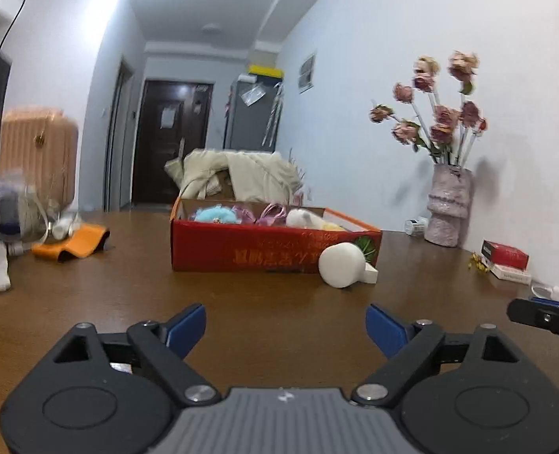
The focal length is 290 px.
Prompt: Depth of the point at (143, 51) from the viewer, in inches?
Response: 144.7 inches or so.

Prompt: In this photo, does the point at (126, 53) lie less than 200 inches from the point the shot was taken from? Yes or no?
Response: Yes.

Prompt: How far does the point at (283, 305) lie from the point of view of this shot, in inches?
Response: 13.0 inches or so.

Prompt: If I'm looking through this camera, how far away is the point at (51, 189), in inches?
Response: About 18.4 inches.

